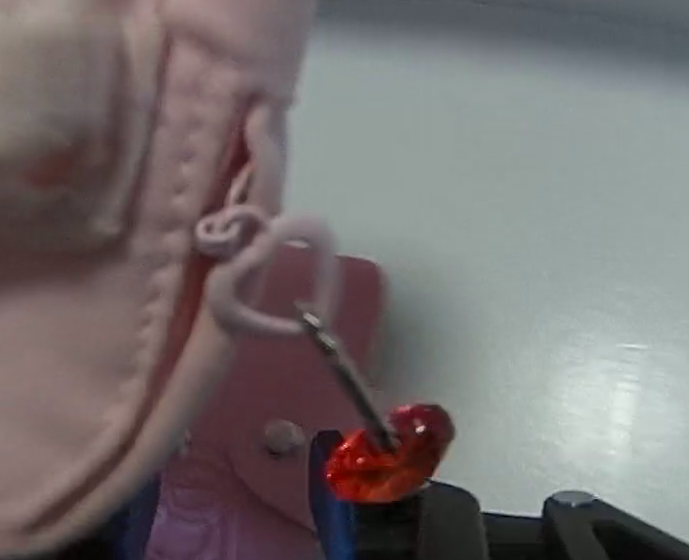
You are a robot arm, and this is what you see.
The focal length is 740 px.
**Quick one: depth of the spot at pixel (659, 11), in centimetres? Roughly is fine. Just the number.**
21

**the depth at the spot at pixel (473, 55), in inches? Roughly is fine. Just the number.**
9

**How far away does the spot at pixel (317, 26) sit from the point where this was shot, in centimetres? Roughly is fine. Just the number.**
24

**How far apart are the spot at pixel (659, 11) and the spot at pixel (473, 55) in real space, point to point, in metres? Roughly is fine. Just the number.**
0.06

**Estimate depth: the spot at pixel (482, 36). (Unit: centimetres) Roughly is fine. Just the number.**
23

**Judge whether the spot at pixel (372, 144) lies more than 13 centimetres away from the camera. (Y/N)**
Y

